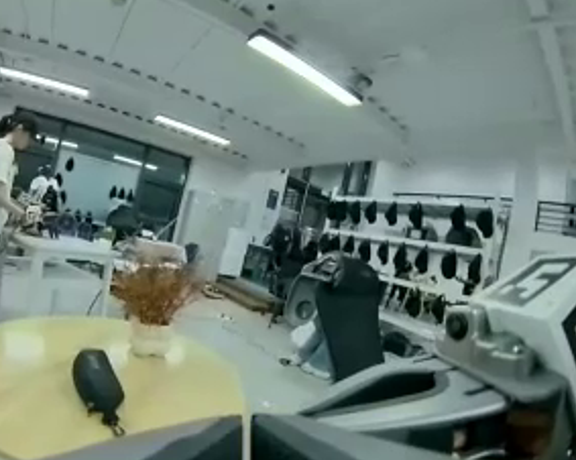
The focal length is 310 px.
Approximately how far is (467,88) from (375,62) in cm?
87.3

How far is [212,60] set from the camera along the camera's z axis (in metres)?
3.012

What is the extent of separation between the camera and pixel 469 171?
6010 mm

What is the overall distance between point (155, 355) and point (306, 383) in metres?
2.201

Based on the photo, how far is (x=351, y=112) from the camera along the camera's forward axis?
3621mm

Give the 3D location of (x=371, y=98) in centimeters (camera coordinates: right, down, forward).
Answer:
(91.8, -142.8, 325.2)

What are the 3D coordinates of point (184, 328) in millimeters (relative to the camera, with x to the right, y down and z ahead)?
(-1086, 1039, 2992)

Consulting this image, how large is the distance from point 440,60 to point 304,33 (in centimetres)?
114.5

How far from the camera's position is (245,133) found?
4503 mm

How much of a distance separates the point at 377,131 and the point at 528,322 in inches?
153.70

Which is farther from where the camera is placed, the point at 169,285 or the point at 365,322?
the point at 365,322

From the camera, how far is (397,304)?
9.722 ft

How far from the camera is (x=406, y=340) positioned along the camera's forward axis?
10.026ft

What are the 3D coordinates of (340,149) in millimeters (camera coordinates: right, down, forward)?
(793, -1198, 4567)

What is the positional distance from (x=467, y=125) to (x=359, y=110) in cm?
121.6

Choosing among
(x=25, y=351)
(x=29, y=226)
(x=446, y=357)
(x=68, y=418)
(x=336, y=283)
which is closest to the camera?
(x=446, y=357)

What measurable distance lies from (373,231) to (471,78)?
70.37 inches

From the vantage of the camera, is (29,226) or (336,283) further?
(29,226)

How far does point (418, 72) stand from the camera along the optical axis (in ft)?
8.519

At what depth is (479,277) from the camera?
95.59 inches

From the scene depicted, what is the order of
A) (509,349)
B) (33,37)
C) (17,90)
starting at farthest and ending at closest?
(17,90)
(33,37)
(509,349)

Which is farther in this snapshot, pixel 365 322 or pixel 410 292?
pixel 410 292

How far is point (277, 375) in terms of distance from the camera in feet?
8.237
